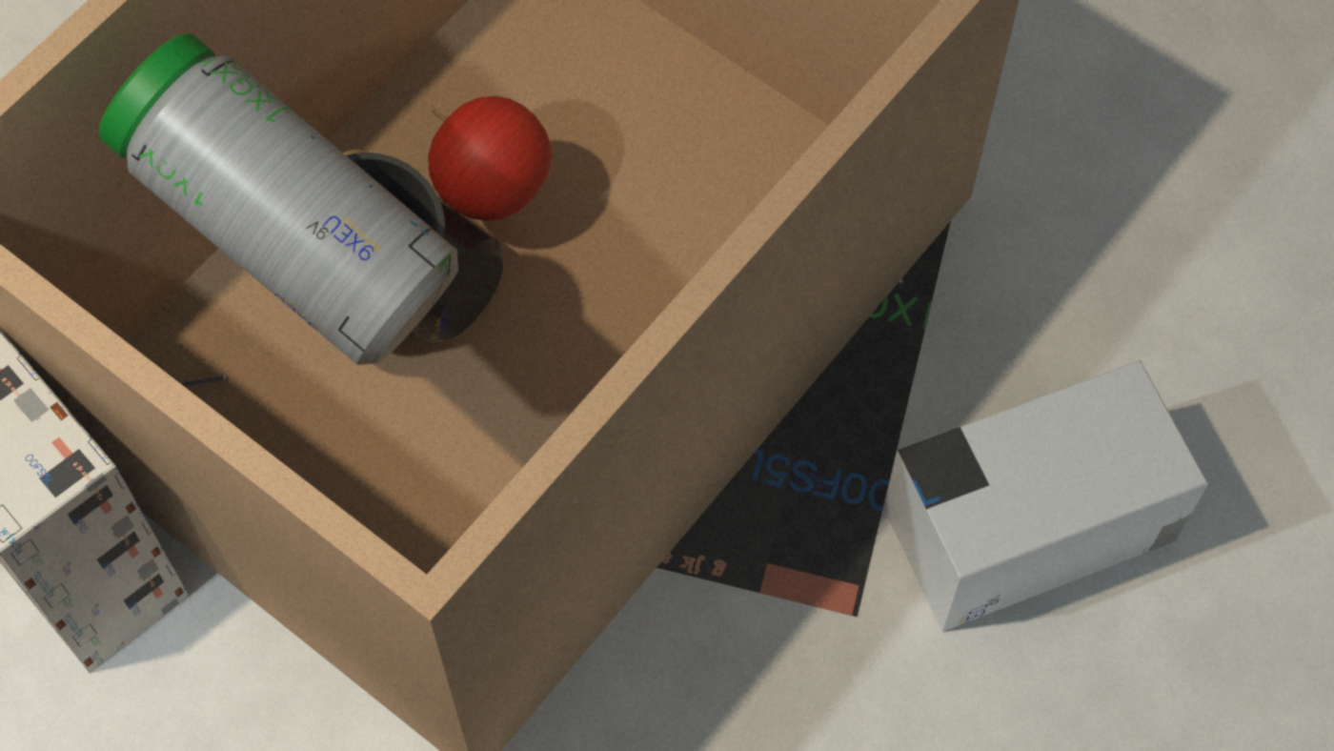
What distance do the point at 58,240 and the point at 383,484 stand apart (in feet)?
0.640

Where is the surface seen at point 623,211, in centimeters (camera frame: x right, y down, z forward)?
(-2.3, -8.6, 114.7)

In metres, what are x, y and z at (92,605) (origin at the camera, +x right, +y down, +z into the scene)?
(-0.260, 0.104, 0.992)

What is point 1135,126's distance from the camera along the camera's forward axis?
1.173 m

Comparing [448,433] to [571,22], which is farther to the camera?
[571,22]

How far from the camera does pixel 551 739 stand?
1026 mm

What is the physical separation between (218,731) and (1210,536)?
48.5cm

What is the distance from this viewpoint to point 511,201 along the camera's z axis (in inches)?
42.34

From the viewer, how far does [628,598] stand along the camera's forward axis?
105.4 cm

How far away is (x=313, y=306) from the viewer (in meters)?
0.915

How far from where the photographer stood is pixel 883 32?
106.7 cm

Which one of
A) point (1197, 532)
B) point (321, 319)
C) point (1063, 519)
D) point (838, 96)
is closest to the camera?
point (321, 319)

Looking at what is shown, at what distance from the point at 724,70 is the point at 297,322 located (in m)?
0.268

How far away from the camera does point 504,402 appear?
1.099 m

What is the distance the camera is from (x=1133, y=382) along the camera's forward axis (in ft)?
3.366

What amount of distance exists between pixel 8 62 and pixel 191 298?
186 millimetres

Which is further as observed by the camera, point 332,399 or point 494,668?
point 332,399
